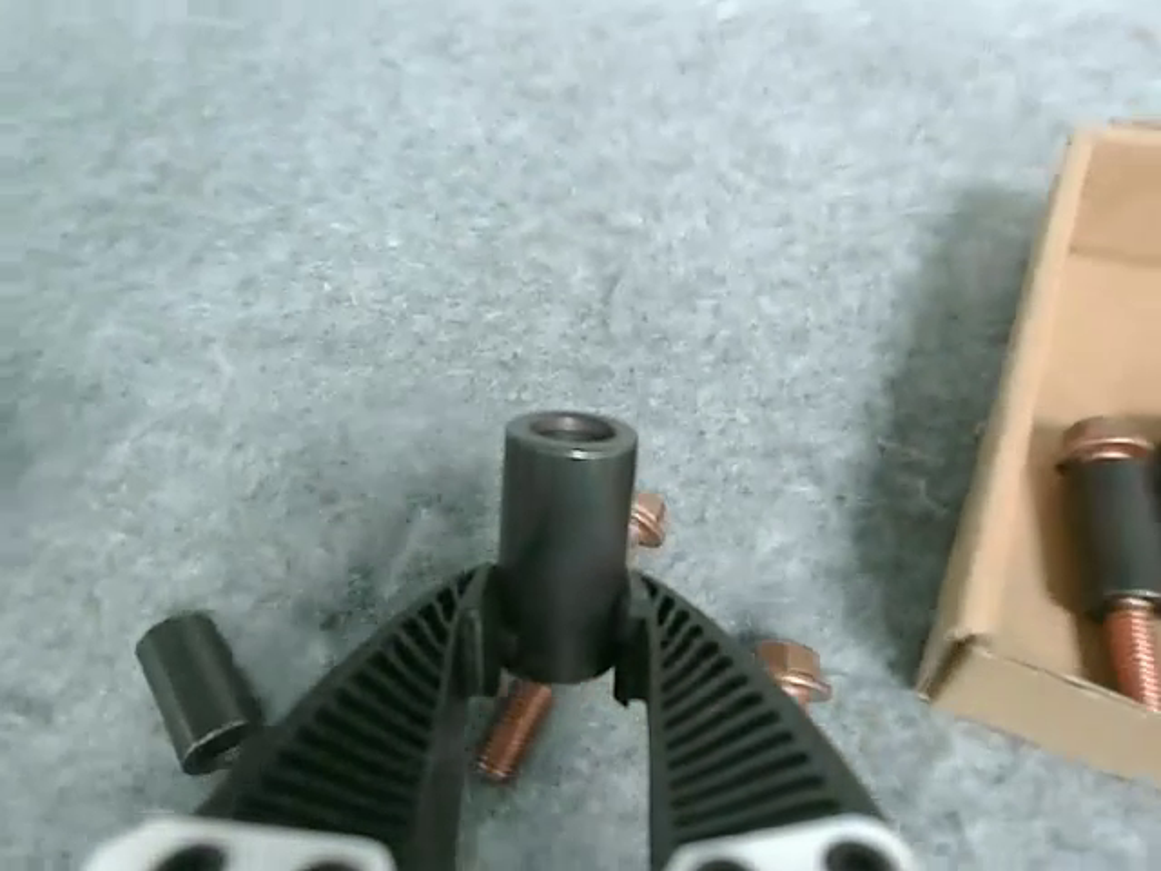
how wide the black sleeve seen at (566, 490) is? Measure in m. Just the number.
0.019
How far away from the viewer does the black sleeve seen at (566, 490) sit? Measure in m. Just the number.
0.113
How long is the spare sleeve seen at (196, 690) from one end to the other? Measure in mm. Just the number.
35
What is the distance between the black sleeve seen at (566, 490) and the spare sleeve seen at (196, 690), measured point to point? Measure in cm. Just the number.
12.4
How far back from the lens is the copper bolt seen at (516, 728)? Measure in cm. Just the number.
17.9
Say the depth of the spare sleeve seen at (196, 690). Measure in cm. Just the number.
18.6
